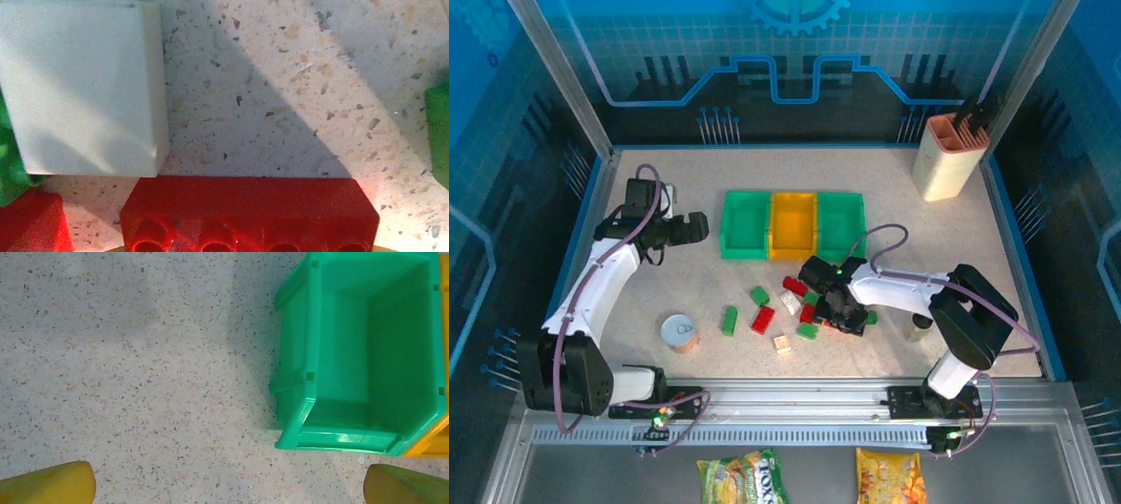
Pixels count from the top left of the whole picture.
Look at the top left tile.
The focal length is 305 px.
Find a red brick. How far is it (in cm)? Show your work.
Location: (250, 242)
Endpoints: (125, 242), (372, 246)
Span in pixels = √((372 - 125)² + (246 - 242)²) = 247 px
Physical span ≈ 6.3 cm
Depth = focal length · physical span / span in pixels = 305 · 6.3 / 247 = 7.8 cm
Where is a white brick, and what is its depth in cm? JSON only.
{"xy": [79, 87], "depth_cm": 6.4}
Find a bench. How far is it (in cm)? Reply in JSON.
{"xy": [304, 76], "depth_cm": 7.8}
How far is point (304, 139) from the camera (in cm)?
8.5
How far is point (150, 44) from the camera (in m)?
0.065
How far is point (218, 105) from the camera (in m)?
0.081
